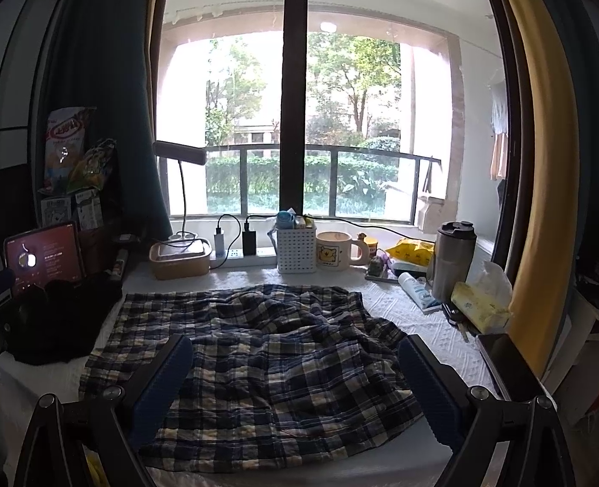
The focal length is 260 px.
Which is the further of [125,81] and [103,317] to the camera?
[125,81]

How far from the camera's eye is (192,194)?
2146 millimetres

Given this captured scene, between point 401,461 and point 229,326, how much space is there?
344 mm

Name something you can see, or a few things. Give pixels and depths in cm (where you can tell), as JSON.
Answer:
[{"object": "white-covered table", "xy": [438, 334], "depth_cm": 39.1}, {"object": "lit tablet", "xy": [44, 255]}, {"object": "lunch box", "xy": [180, 259], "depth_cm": 59.2}, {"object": "black garment", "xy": [59, 317]}]

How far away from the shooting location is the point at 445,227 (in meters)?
0.474

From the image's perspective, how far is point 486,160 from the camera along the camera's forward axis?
1.584m

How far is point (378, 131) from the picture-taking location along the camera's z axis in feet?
6.964

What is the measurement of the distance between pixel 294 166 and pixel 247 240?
0.248 meters

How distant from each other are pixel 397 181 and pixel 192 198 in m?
1.813

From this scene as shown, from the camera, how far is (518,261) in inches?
22.58

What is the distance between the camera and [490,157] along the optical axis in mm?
1535

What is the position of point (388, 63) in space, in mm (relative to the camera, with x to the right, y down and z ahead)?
(832, -1709, 1925)

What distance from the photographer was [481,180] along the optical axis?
5.518 feet

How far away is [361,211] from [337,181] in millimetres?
345

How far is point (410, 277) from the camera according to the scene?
537 millimetres

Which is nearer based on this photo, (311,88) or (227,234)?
(227,234)

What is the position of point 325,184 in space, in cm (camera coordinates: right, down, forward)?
(21.9, -49.7, 216.5)

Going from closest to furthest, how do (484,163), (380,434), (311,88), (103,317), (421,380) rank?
(421,380), (380,434), (103,317), (484,163), (311,88)
